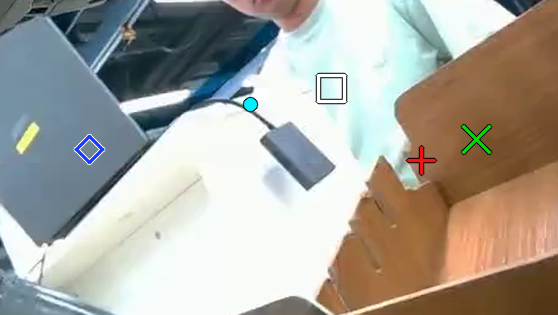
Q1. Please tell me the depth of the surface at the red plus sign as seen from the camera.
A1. That's 0.247 m.

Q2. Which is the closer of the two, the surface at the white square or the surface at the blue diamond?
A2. Pretty sure it's the surface at the blue diamond.

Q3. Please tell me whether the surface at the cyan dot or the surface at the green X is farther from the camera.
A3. The surface at the cyan dot.

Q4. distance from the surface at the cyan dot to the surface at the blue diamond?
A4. It comes to 0.194 m.

